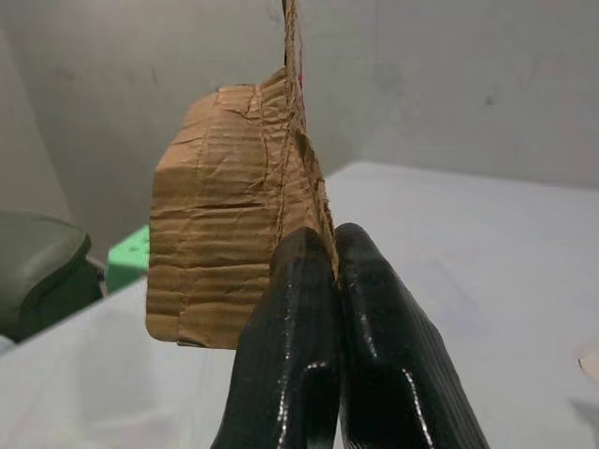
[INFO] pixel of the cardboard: (229, 249)
